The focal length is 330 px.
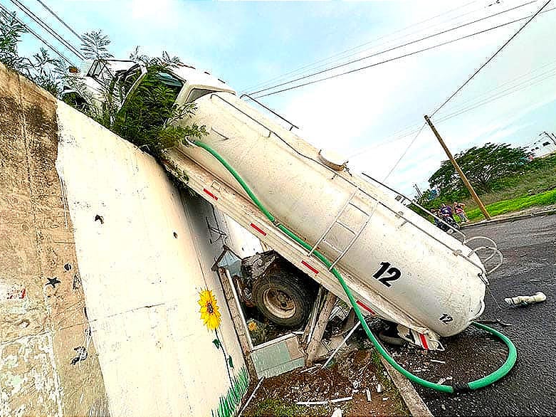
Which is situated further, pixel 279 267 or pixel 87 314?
pixel 279 267

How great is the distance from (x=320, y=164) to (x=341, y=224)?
2.49 ft

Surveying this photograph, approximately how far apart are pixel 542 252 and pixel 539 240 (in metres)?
0.76

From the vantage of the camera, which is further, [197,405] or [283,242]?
[283,242]

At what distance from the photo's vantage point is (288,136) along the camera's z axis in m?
4.14

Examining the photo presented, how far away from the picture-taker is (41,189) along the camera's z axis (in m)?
2.10

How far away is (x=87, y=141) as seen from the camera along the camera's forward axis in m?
2.81

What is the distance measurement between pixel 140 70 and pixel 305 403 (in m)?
4.64

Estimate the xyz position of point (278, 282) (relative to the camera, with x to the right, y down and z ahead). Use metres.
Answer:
(0.00, 1.02, 4.51)

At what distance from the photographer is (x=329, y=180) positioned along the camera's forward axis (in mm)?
3829

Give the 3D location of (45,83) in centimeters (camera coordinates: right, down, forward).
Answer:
(-228, -122, 322)

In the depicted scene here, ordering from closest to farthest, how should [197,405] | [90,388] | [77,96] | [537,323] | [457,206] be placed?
[90,388] < [197,405] < [537,323] < [77,96] < [457,206]

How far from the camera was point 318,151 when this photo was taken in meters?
4.06

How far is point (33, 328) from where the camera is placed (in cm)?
174

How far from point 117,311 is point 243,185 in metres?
2.02

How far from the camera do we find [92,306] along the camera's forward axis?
2191 mm

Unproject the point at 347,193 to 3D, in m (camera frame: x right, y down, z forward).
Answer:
(0.80, -0.17, 3.79)

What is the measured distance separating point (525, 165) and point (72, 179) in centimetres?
1002

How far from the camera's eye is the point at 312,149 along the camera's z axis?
13.3ft

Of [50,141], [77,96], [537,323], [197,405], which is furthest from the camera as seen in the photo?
[77,96]

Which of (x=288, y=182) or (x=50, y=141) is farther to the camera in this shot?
(x=288, y=182)

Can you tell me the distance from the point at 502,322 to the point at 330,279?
2119 millimetres

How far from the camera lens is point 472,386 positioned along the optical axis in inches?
113
